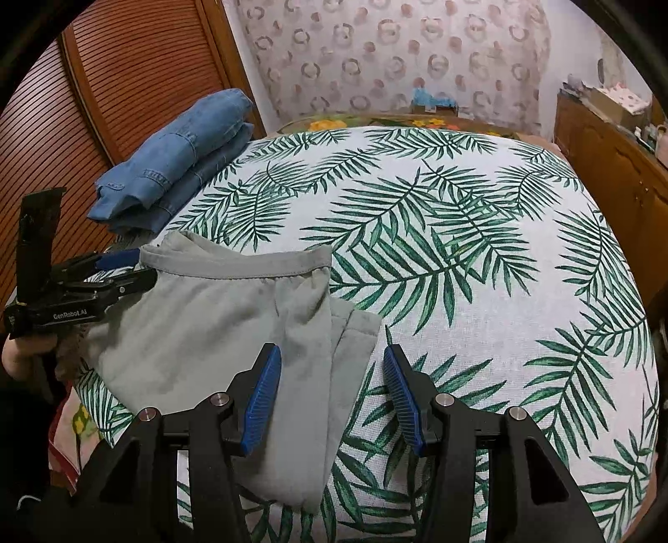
| measured depth of the spot at pixel (290, 124) | 121.8 cm |
| camera-nearest of the spot at pixel (494, 371) and the spot at pixel (295, 225) | the spot at pixel (494, 371) |
| point-to-point distance the spot at pixel (145, 155)–the spot at pixel (295, 225) | 26.4 cm |
| depth reading for the spot at pixel (398, 439) | 11.3 cm |
